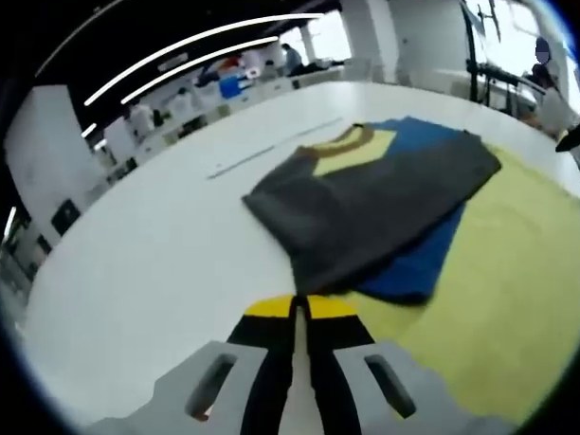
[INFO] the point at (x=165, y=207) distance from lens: 29.2 cm.
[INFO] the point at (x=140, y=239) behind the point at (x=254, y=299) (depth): 10.5 cm.
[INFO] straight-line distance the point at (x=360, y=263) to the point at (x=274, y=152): 24.9 cm.
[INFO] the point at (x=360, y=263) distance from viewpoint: 12.5 cm.
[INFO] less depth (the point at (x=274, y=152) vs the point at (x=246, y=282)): The point at (x=246, y=282).
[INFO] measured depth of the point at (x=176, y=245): 20.6 cm.
